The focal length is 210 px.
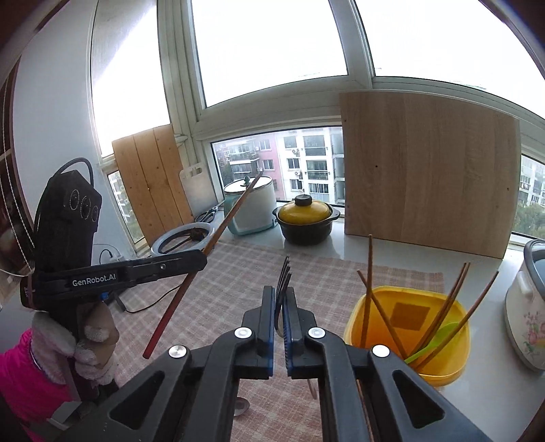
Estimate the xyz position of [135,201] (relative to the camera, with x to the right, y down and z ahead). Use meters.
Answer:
(-0.490, -0.121, 0.614)

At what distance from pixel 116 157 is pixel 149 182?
0.549 feet

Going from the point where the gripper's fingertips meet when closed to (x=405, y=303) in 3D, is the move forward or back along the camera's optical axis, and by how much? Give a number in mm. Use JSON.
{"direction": "forward", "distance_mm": 84}

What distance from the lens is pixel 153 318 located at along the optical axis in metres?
0.402

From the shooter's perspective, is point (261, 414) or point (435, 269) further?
point (435, 269)

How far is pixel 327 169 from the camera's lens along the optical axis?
677 mm

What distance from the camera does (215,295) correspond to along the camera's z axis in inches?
17.67

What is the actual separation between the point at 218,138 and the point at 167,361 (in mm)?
843

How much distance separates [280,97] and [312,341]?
655 mm

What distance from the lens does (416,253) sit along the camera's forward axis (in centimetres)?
46.9

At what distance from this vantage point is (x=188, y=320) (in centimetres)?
39.0

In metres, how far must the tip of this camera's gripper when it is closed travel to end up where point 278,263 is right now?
0.392

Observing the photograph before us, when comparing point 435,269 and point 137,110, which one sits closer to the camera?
point 435,269

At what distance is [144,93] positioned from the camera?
23.45 inches

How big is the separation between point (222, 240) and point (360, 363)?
63.0 cm

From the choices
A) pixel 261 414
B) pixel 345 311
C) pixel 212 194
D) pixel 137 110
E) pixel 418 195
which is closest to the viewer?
pixel 261 414

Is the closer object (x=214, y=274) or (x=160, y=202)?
(x=214, y=274)

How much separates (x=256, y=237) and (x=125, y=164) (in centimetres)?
52.8

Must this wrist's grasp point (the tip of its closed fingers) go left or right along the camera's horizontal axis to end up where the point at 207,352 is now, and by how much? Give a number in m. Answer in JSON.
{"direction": "left", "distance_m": 0.027}

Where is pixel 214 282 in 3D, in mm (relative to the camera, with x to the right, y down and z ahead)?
(-146, 115, 486)

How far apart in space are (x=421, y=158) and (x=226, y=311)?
1.895ft

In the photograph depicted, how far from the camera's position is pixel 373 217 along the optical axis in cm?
53.3

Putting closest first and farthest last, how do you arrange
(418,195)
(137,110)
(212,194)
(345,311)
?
(345,311), (418,195), (137,110), (212,194)

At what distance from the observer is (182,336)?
352 mm

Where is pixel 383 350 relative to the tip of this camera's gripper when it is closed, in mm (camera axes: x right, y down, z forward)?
(40, 7, -66)

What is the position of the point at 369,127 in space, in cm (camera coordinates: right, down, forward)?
(24.5, -27.8, 44.7)

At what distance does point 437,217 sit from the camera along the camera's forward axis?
0.429 metres
